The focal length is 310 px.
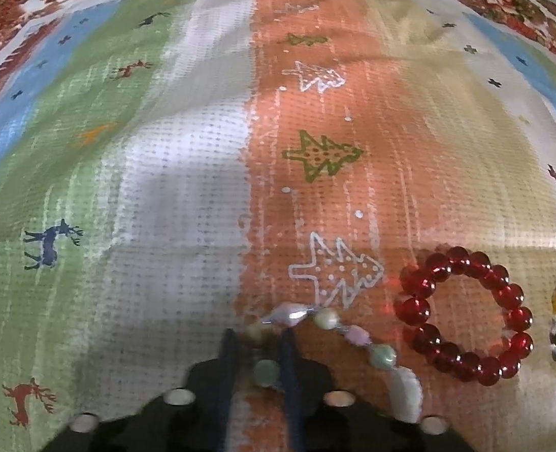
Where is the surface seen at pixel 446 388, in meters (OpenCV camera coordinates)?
(0.074, 0.066, 0.106)

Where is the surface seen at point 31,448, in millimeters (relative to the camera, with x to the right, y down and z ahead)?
(-108, 94, 77)

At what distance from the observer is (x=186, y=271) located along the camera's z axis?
127mm

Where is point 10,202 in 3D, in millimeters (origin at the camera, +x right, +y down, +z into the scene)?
(-165, -21, 141)

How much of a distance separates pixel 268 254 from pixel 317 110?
0.100 m

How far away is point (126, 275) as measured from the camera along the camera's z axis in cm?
12.4

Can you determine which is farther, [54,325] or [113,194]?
[113,194]

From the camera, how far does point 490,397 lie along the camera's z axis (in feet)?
0.337

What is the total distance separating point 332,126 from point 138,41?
20.3cm

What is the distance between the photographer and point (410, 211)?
14.8 centimetres

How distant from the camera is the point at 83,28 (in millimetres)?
272

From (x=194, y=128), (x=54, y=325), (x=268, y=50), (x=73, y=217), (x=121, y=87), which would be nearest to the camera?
(x=54, y=325)

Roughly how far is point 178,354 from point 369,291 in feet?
0.273

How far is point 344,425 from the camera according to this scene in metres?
0.065

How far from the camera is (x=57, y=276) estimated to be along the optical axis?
0.121 metres

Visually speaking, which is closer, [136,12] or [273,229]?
[273,229]

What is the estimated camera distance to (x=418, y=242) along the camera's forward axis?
140 mm

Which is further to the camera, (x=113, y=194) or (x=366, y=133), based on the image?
(x=366, y=133)

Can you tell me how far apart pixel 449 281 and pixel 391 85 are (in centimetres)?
14.8

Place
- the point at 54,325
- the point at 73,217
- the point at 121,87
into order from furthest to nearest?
the point at 121,87
the point at 73,217
the point at 54,325

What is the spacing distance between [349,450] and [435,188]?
14.1 cm

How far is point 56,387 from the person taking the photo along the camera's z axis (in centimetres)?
9.4

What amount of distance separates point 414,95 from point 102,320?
0.776 feet
